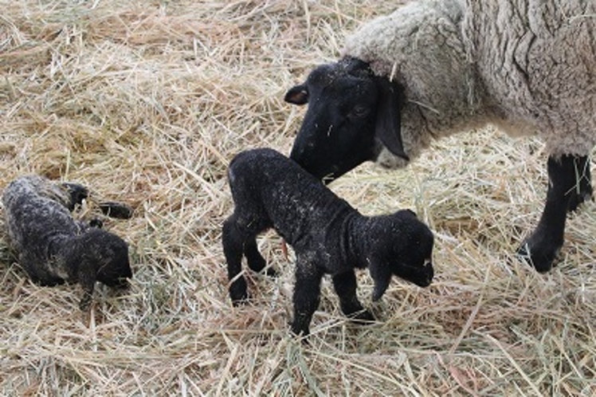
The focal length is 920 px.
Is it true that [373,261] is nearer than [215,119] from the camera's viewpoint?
Yes

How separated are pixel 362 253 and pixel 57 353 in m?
1.36

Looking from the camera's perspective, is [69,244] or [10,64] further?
[10,64]

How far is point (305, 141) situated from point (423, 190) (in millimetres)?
1033

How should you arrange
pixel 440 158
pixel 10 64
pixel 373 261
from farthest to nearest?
pixel 10 64
pixel 440 158
pixel 373 261

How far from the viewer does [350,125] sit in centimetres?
405

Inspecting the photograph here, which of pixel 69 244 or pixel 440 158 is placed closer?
pixel 69 244

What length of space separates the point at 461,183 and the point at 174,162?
5.46ft

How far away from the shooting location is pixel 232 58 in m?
6.45

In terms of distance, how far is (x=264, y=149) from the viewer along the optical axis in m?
4.00

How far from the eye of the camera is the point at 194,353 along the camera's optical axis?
153 inches

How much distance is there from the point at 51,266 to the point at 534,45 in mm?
2411

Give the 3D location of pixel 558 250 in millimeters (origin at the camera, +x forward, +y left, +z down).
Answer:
(4500, -1268, 254)

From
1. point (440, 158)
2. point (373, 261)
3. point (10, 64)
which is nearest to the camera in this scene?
point (373, 261)

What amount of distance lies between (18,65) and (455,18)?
349 cm

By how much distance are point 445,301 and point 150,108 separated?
260cm

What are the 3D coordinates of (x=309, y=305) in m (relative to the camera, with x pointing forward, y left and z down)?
(3.76, -0.05, 0.44)

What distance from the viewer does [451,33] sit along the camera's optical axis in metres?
4.11

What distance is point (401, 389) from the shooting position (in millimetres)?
3564

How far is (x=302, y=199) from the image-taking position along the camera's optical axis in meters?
3.80

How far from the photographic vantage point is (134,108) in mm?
5883

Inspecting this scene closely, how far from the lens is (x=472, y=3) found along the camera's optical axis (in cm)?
406

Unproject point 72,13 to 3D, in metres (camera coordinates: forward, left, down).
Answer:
(6.88, 1.68, -1.38)
